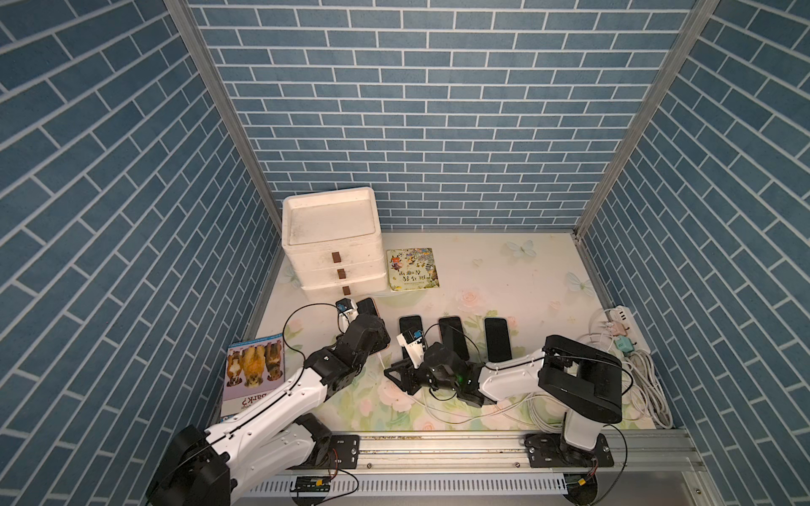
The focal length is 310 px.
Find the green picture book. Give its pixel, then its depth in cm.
(412, 268), 111.4 cm
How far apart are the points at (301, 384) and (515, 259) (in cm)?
86.2
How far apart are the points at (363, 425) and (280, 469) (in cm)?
25.1
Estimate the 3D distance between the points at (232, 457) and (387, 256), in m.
0.79
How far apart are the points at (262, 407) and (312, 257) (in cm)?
45.6
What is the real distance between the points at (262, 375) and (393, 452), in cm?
41.8
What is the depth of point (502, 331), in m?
0.95
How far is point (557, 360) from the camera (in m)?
0.53
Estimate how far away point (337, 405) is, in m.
0.82
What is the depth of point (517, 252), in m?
1.18
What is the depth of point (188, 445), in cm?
41.0
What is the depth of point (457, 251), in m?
1.18
